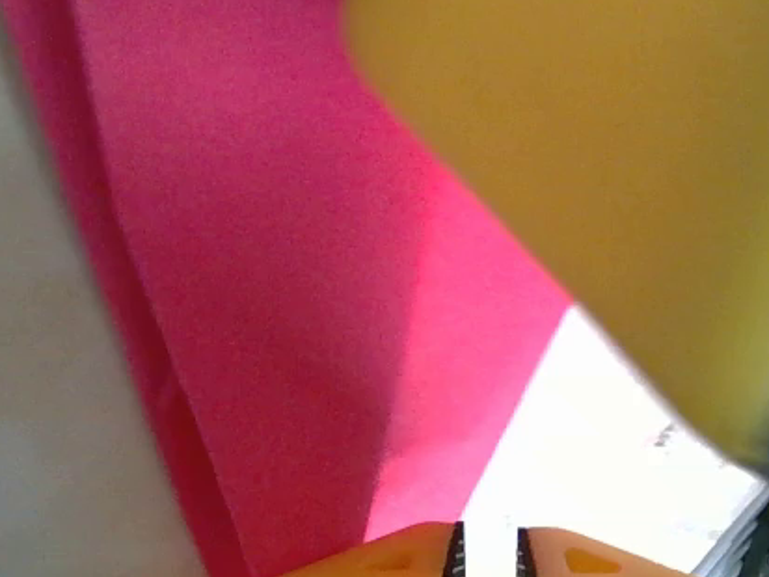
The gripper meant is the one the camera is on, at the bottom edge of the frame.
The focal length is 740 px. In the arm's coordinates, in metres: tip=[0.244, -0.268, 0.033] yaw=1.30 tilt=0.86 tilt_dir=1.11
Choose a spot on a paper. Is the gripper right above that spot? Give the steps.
Paper: pixel (276, 213)
Where the gripper would land: (395, 485)
Gap right in the picture ≈ -0.011 m
Gap up in the picture ≈ 0.049 m
Picture right, in the arm's axes = (cos(yaw), sin(yaw)) = (cos(1.30), sin(1.30)) = (0.267, 0.964)
Picture up, in the arm's axes = (-sin(yaw), cos(yaw)) = (-0.964, 0.267)
Move = gap right * picture right + gap up * picture up = -0.011 * (0.267, 0.964) + 0.049 * (-0.964, 0.267) = (-0.050, 0.002) m
Target = tip + move = (0.244, -0.268) + (-0.050, 0.002) = (0.194, -0.266) m
Distance to move = sqrt((-0.050)^2 + 0.002^2) = 0.050 m
Lined up (within 0.02 m)? 0.050 >= 0.02, so no
